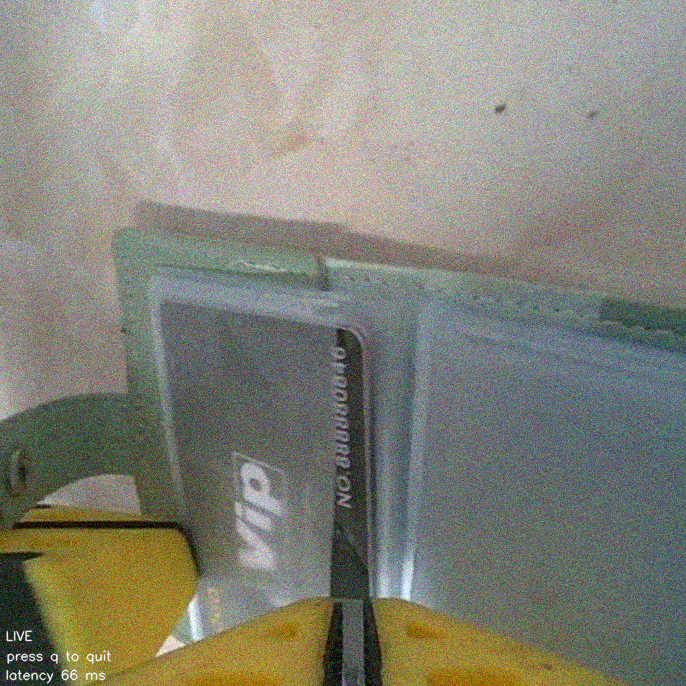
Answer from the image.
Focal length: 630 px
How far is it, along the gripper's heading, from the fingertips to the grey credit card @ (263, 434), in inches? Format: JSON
{"estimate_in": 1.4}
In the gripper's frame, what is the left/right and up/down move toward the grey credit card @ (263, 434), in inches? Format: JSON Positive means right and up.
{"right_in": -0.7, "up_in": 0.5}
